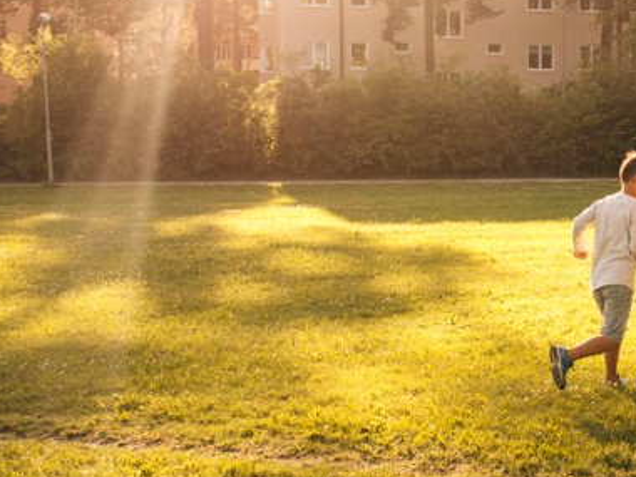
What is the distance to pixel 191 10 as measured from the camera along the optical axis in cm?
6201

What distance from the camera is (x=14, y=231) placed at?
1988cm

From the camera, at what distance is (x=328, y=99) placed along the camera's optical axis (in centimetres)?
3593

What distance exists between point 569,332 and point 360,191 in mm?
21569

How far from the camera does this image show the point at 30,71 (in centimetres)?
3526

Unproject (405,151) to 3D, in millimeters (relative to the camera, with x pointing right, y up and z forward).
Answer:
(2985, 2937, 35770)

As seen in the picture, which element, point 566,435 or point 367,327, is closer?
point 566,435

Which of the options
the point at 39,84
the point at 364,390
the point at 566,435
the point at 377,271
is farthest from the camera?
the point at 39,84

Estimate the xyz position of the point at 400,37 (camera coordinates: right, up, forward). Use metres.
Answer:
(4.47, 10.77, 56.73)

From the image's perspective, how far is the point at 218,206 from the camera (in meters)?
25.5

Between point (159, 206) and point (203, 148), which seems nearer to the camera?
point (159, 206)

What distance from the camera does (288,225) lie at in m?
20.2

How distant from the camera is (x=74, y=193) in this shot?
1219 inches

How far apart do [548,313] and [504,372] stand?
2.46 m

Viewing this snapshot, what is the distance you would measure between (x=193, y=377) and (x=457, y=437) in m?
2.54

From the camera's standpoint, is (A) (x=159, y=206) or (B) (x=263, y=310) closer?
(B) (x=263, y=310)

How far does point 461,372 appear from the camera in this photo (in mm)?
7894

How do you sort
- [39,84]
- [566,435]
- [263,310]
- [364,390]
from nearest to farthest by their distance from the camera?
1. [566,435]
2. [364,390]
3. [263,310]
4. [39,84]

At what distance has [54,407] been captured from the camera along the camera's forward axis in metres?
7.56

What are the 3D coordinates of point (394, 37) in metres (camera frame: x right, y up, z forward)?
(3.63, 9.52, 50.19)

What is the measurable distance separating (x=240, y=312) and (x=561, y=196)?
56.2 ft

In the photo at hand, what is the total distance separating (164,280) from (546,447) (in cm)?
805

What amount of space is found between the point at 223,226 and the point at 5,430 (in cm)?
1294
